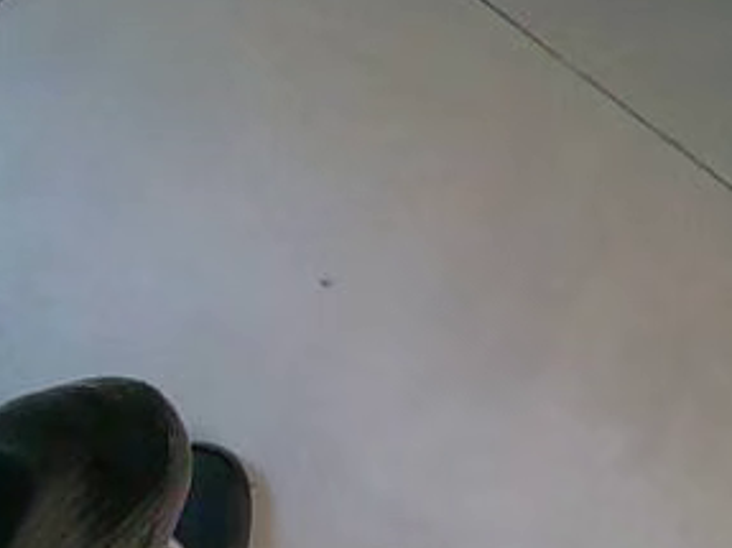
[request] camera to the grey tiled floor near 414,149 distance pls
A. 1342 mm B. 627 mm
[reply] B
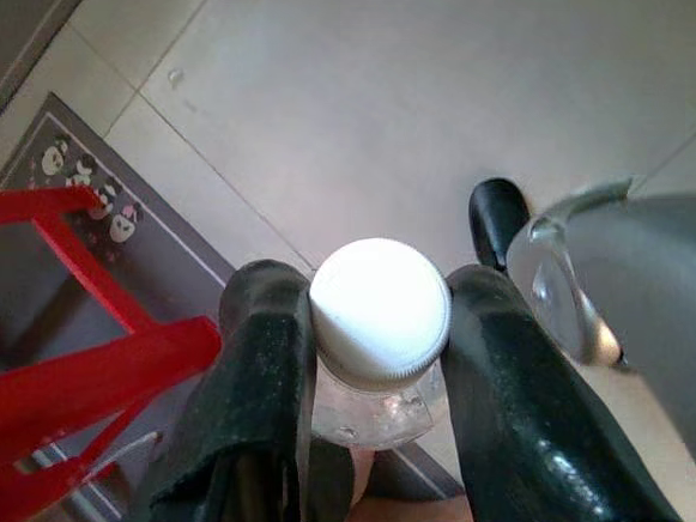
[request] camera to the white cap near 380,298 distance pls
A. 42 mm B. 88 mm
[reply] B
